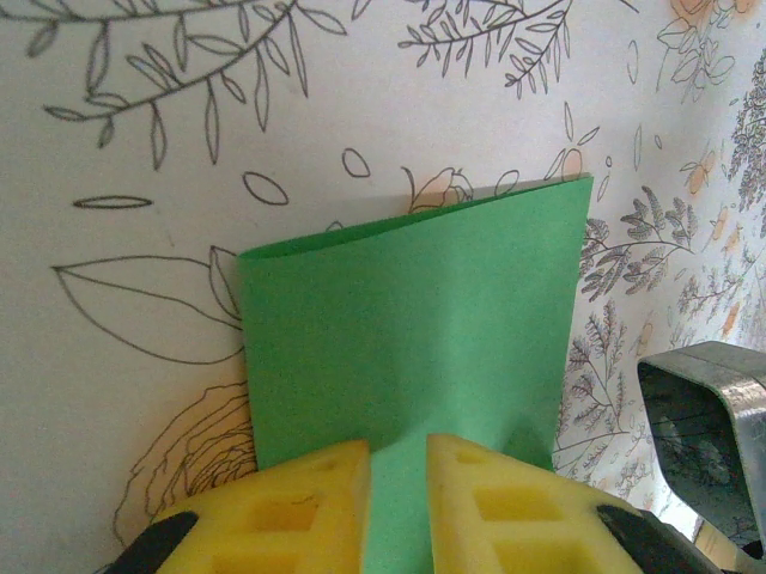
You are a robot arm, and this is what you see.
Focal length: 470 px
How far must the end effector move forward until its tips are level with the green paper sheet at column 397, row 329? Around 5 mm to go.
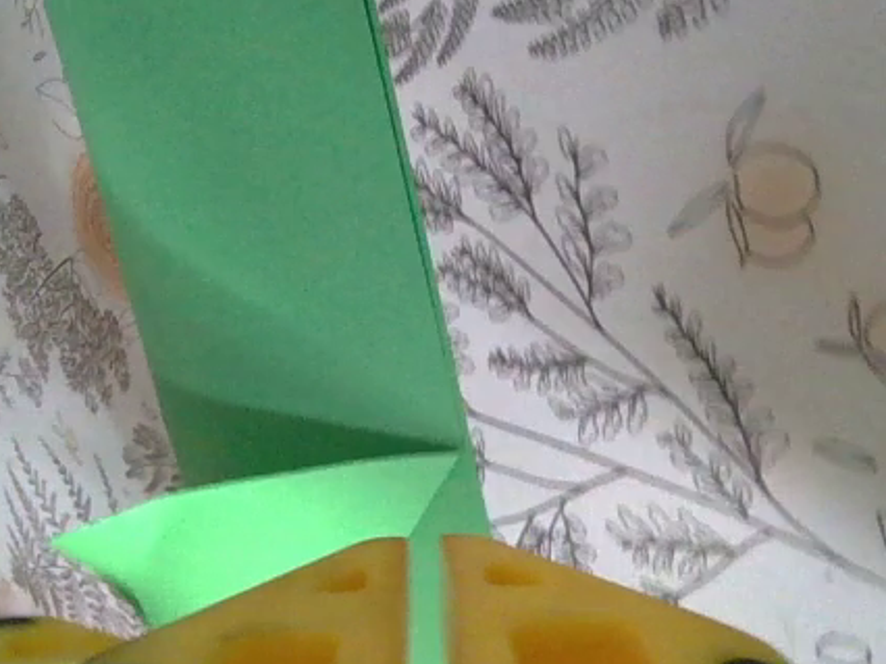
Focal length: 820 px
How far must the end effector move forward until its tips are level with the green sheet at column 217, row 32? Around 88 mm to go.
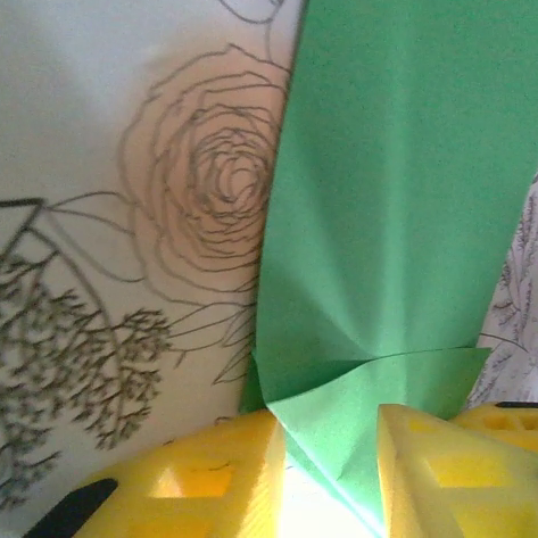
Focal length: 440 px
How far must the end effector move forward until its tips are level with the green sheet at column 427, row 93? Around 34 mm to go.
